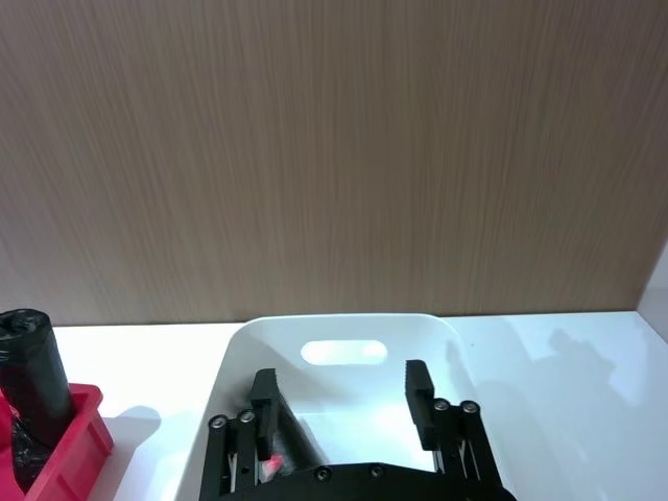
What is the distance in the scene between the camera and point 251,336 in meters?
0.37

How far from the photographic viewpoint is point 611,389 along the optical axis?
0.45 m

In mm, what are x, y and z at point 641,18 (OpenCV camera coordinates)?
(269, -203, 356)

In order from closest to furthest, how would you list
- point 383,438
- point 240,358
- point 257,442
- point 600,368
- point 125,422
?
point 257,442, point 240,358, point 383,438, point 125,422, point 600,368

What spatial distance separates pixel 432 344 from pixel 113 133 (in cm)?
38.0

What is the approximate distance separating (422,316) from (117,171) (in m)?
0.35

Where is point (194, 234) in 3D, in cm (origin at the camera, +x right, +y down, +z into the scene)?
(-16.1, -1.9, 48.2)

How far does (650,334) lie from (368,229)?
38.0cm

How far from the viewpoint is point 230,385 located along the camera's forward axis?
34.3 cm

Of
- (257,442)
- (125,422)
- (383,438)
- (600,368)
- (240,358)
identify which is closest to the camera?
(257,442)

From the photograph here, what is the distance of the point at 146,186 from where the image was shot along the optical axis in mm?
448

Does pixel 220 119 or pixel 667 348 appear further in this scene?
pixel 667 348

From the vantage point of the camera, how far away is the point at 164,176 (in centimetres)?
44.2

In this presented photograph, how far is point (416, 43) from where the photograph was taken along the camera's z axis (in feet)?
1.21

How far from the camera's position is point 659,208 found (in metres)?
0.46

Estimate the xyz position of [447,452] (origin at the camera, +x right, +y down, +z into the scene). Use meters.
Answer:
(0.037, 0.064, 0.129)

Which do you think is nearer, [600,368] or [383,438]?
[383,438]

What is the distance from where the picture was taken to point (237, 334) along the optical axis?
0.36 meters

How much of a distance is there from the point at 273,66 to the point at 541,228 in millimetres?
343

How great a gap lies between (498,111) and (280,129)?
216mm

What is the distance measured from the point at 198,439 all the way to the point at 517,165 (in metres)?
0.39

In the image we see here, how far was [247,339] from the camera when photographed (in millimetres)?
372

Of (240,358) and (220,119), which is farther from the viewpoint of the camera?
(220,119)
